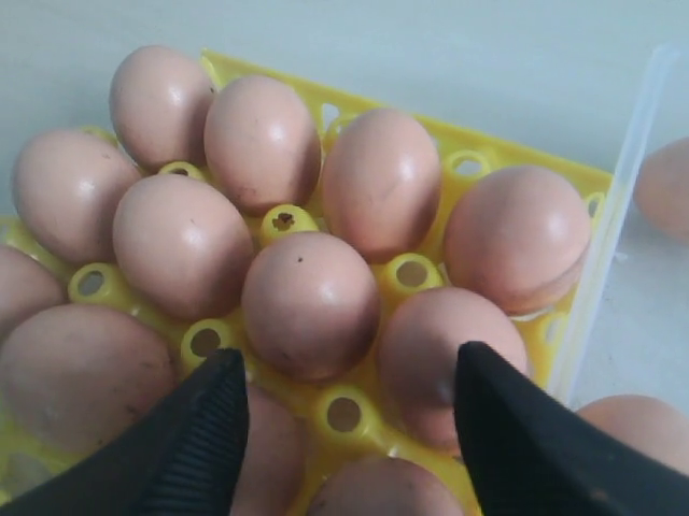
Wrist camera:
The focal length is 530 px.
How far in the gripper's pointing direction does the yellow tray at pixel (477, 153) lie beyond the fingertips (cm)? 8.5 cm
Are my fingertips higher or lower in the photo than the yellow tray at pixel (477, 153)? lower
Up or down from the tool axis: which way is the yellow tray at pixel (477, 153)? up
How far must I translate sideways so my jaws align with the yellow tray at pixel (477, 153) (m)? right 0.047 m
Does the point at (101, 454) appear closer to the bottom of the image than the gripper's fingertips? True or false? true
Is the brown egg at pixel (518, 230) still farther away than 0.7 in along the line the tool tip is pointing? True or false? true
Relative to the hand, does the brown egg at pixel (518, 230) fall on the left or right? right
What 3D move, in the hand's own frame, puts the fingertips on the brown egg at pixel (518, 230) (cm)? right 4.7 cm, up 2.4 cm, forward 3.7 cm
